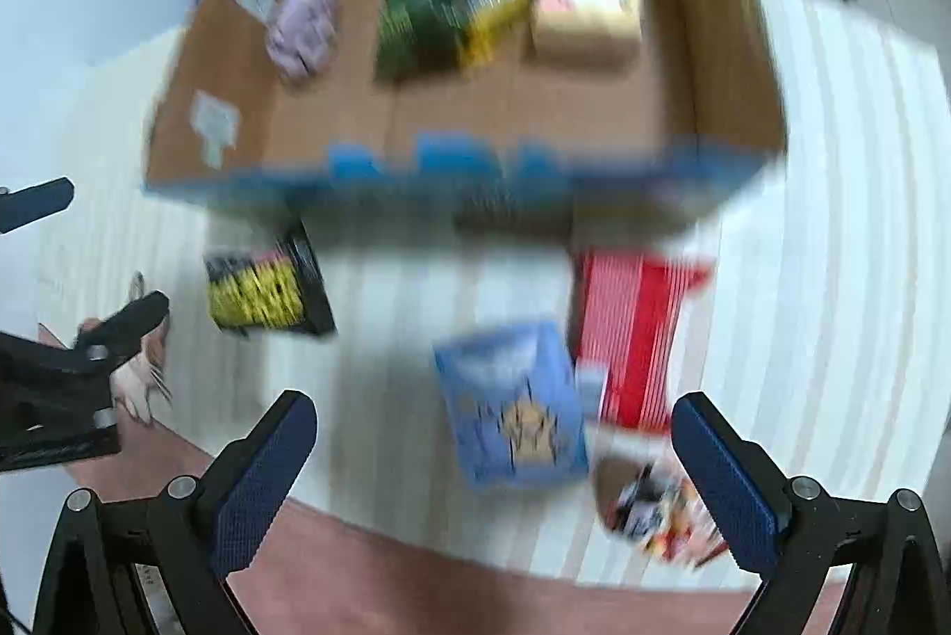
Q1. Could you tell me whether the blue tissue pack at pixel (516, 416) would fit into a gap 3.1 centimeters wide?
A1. Nope

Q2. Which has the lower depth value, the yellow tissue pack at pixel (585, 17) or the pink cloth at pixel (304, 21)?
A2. The yellow tissue pack

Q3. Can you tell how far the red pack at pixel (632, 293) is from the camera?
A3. 21.3 centimeters

